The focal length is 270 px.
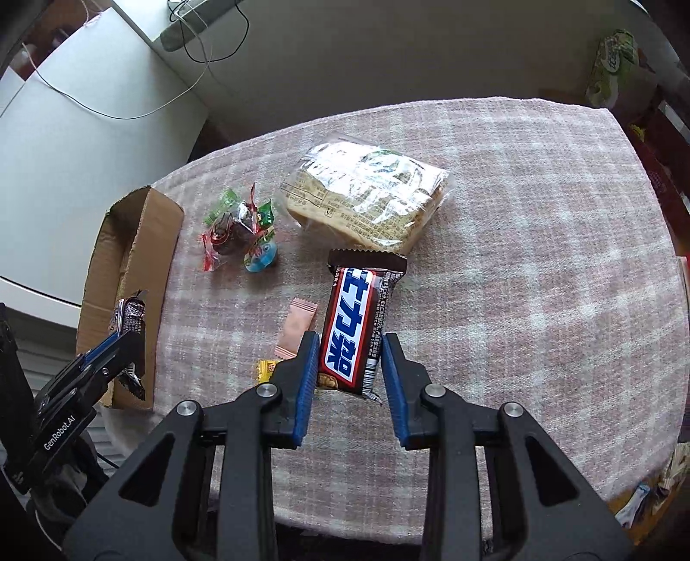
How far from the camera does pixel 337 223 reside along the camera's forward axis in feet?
0.591

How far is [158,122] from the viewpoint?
0.446 m

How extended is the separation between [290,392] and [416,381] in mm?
44

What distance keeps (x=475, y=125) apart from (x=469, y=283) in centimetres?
15.9

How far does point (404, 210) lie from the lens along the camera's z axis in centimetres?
16.5

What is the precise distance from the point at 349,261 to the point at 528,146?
0.211m

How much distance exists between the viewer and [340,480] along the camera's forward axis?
0.155m

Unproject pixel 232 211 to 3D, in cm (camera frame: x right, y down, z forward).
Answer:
(-10.0, -5.4, 21.4)

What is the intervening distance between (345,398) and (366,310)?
0.295ft

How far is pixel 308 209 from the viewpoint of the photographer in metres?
0.188

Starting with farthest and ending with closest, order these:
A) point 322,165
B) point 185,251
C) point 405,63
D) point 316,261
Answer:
point 405,63
point 185,251
point 316,261
point 322,165

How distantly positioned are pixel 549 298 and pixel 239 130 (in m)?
0.861

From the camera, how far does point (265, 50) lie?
0.436m

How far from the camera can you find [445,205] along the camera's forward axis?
196 millimetres

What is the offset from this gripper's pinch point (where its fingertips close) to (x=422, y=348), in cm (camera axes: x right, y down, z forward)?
(5.0, 1.5, 4.1)

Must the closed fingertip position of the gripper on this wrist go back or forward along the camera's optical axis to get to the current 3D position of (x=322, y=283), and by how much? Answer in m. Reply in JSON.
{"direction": "forward", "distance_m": 0.078}

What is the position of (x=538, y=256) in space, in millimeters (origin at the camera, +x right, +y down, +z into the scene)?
(144, -12, 162)

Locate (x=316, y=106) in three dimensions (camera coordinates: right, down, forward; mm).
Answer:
(-82, -450, 615)

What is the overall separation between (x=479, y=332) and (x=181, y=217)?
339 millimetres

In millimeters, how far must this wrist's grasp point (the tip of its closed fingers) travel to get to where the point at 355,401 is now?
69

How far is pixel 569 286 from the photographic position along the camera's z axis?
0.147 metres

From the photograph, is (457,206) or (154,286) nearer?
(457,206)

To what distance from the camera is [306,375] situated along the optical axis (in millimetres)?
89

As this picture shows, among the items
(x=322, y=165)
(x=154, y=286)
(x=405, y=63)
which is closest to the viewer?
(x=322, y=165)

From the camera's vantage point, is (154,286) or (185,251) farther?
(185,251)

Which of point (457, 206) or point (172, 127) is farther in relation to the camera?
point (172, 127)

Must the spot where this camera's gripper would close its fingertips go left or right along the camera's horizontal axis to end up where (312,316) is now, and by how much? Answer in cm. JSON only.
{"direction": "left", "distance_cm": 2.7}
